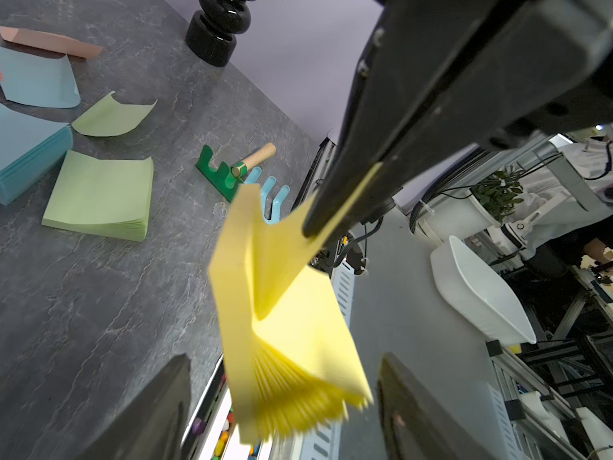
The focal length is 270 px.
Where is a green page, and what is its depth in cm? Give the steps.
Location: (111, 118)
Edges: (102, 98), (127, 132)
Apparent size = √((127 − 102)² + (132 − 98)²) = 42 px
Real size ≈ 5.1 cm
Distance from the camera = focal length × real size / apparent size = 270 × 5.1 / 42 = 32.8 cm
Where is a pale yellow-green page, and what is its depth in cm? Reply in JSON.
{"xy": [103, 190], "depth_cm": 24.9}
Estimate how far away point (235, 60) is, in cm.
60.9
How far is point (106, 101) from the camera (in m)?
0.32
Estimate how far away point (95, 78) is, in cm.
33.7
